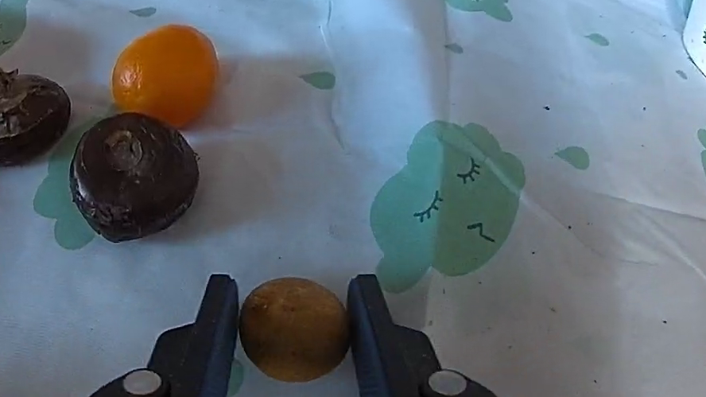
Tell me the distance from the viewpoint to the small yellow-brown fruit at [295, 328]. around 102 millimetres
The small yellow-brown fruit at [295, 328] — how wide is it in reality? around 25 millimetres
